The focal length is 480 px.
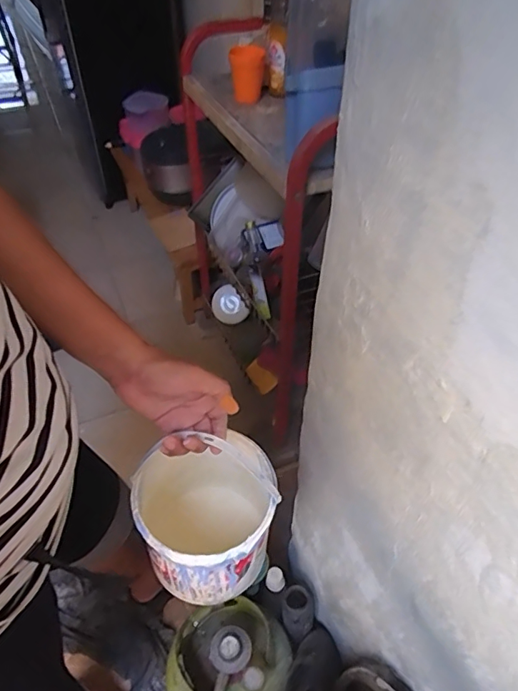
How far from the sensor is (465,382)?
372mm

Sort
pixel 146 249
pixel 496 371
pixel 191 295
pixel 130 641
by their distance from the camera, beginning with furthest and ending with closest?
pixel 146 249, pixel 191 295, pixel 130 641, pixel 496 371

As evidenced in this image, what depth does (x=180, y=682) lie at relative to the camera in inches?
36.35

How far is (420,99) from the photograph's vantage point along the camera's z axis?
0.337 m

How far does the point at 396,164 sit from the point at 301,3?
57.5 centimetres

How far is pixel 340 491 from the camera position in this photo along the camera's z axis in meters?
0.706

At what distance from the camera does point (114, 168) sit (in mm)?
2695

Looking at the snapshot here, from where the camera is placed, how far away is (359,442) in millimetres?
591

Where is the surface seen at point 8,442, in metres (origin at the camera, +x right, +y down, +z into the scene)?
(-0.182, 0.071, 0.354)

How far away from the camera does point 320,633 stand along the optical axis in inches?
39.53

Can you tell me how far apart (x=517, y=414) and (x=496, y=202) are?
142 millimetres

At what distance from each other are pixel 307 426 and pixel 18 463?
46.8cm

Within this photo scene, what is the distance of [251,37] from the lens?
1.285 meters

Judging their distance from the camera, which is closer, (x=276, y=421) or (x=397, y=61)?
(x=397, y=61)

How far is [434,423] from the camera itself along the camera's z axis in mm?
427

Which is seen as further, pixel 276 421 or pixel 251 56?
pixel 276 421

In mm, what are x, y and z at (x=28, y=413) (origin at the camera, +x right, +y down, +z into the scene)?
(-180, 53, 379)

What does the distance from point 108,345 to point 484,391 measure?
34.8 centimetres

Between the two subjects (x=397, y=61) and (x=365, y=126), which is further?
(x=365, y=126)

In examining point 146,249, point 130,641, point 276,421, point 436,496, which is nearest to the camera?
point 436,496

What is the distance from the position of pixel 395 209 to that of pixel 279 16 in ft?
3.539

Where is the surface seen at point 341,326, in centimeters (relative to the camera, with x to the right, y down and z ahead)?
(9.4, -2.1, 54.9)

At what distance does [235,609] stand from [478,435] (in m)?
0.785
